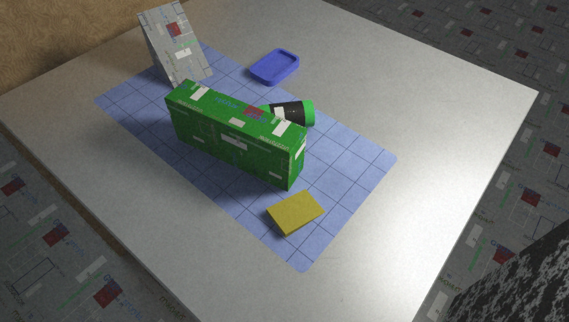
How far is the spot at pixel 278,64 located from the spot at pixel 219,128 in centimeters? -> 24.4
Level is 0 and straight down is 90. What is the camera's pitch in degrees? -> 53
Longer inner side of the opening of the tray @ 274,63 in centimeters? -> 8.0
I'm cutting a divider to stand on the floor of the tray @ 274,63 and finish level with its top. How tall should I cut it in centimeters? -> 0.8
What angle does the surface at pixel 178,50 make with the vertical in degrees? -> 41
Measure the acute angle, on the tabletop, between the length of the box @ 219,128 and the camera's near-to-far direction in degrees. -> 63
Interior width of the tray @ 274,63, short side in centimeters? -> 4.7
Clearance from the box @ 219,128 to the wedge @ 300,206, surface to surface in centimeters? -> 0.9
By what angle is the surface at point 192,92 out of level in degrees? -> 0
